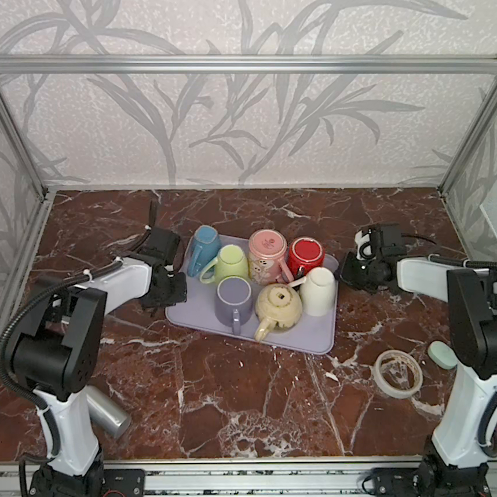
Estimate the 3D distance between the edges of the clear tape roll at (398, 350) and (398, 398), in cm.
10.2
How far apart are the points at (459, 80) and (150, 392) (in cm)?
100.9
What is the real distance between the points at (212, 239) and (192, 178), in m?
0.323
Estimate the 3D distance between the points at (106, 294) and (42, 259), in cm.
62.8
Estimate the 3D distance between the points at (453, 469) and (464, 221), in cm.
76.2
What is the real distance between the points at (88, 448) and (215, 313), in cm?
40.2
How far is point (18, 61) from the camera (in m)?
0.957
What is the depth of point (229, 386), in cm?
88.3
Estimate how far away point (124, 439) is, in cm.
81.2
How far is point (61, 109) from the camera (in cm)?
107.9
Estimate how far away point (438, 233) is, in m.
1.147
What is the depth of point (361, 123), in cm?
112.8
